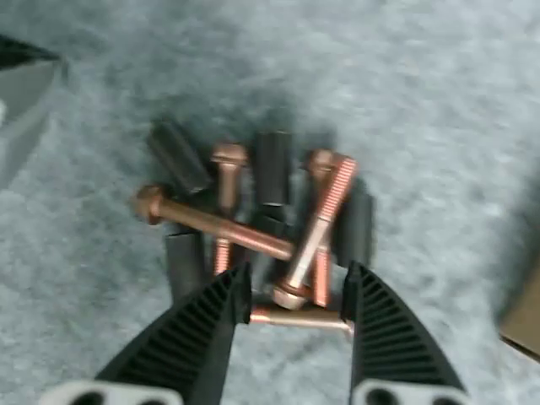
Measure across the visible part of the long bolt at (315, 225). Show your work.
True size ≈ 7.5 cm
Edges: (284, 307), (343, 156)
Apparent size = √((343 - 284)² + (307 - 156)²) = 162 px
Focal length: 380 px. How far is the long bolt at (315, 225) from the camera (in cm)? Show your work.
Depth = focal length × true size / apparent size = 380 × 7.5 / 162 = 17.6 cm
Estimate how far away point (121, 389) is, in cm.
7.1
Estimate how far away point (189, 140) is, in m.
0.183
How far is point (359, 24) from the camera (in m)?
0.188
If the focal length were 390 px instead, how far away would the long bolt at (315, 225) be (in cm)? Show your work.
Depth = focal length × true size / apparent size = 390 × 7.5 / 162 = 18.1 cm
